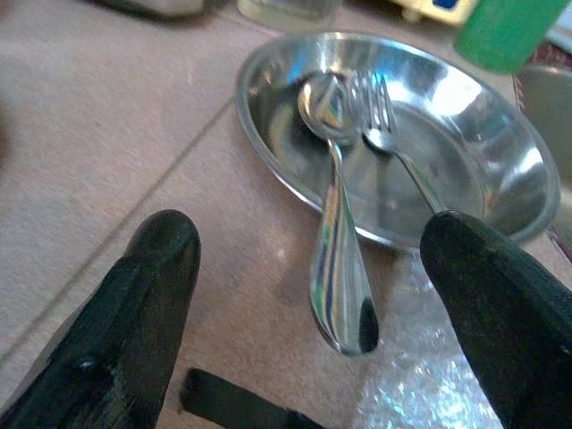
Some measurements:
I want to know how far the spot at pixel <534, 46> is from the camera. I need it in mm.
287
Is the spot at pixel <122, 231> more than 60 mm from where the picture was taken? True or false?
True
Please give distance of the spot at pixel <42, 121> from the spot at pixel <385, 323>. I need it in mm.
184
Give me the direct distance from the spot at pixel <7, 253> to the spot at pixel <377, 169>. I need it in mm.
176
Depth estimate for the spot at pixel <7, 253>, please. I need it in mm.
134
